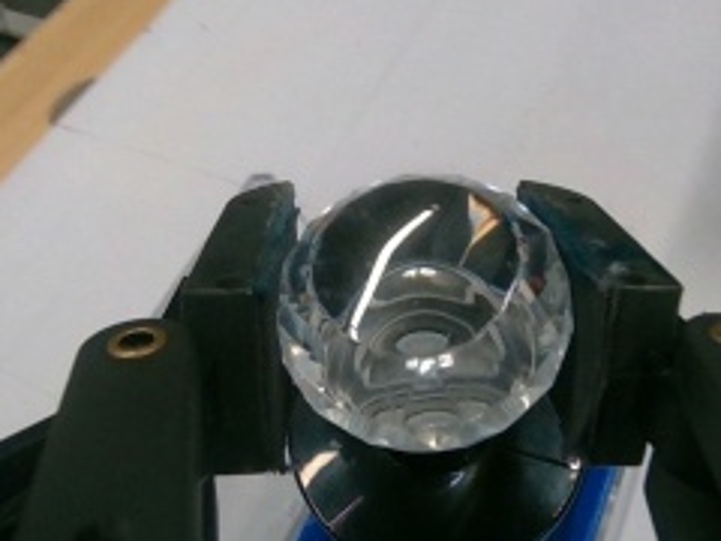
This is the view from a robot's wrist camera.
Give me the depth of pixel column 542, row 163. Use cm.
Somewhere near 28.5 centimeters.

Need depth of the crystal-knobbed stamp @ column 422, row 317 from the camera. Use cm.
Roughly 9.0 centimeters.

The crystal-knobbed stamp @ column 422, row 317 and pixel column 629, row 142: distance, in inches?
~9.1 inches

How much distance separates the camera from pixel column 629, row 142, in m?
It's 0.285 meters away.

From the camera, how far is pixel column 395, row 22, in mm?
347 millimeters or so.

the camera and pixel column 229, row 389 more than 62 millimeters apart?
yep

